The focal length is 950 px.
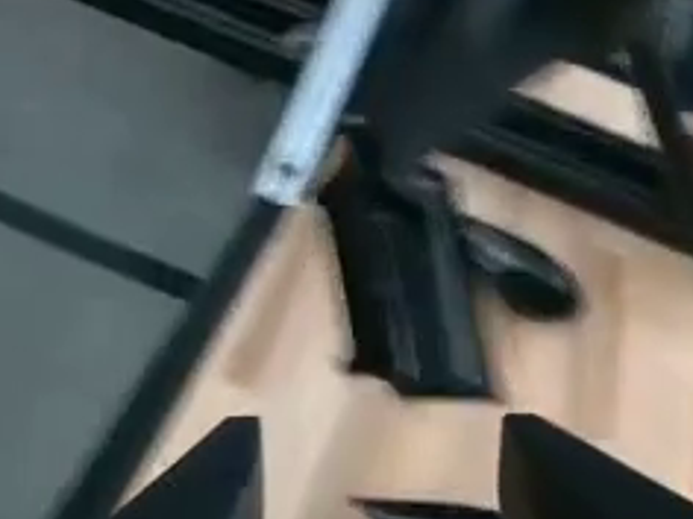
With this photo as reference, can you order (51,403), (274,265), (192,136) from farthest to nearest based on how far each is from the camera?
1. (192,136)
2. (51,403)
3. (274,265)

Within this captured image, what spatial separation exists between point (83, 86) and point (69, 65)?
7.0 cm

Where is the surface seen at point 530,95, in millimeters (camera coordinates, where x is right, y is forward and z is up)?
(120, 641, 107)

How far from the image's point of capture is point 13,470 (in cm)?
122.3

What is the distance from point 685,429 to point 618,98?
0.273 m

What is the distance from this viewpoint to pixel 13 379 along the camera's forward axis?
4.367ft

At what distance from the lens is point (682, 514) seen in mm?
83

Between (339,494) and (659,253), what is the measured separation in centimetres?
28.6

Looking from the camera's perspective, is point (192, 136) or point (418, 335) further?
point (192, 136)

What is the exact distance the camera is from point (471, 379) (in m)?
0.202

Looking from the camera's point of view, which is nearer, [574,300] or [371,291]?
[371,291]

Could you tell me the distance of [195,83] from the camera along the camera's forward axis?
2016mm

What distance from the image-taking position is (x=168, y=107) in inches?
75.82

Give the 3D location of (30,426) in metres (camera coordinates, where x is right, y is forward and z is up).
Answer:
(-0.429, 1.281, -0.228)

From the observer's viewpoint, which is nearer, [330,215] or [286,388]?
[330,215]

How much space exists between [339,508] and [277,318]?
0.333 ft

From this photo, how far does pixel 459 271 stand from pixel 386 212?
2.1 cm

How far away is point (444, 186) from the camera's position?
0.730 feet

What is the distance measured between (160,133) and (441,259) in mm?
1707

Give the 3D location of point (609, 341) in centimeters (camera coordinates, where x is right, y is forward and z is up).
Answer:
(13.5, 49.6, -4.3)

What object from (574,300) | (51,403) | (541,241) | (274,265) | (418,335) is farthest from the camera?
(51,403)

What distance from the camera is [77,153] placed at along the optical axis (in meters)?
1.741

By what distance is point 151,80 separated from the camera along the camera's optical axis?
1.979 meters
